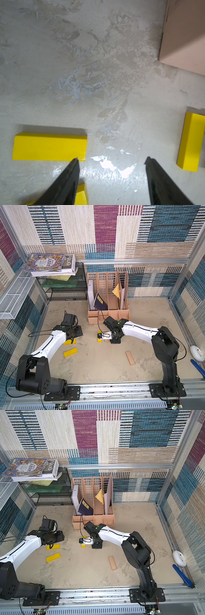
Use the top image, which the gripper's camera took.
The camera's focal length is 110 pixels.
The off-center distance of the loose yellow plank at (49,147) from the gripper centerline is 8.9 centimetres to the left.
Along where the gripper points, the separation between its tips and the loose yellow plank at (49,147) is 4.8 centimetres.
